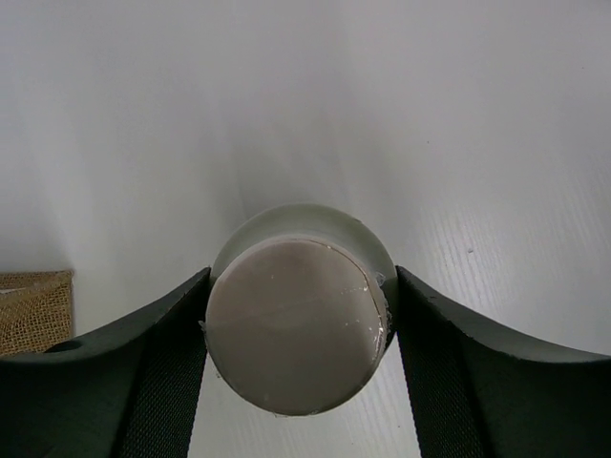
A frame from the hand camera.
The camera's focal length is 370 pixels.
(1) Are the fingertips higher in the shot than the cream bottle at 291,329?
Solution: Yes.
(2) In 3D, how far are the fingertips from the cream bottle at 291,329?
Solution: 52 mm away.
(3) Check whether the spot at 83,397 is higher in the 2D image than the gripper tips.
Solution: No.
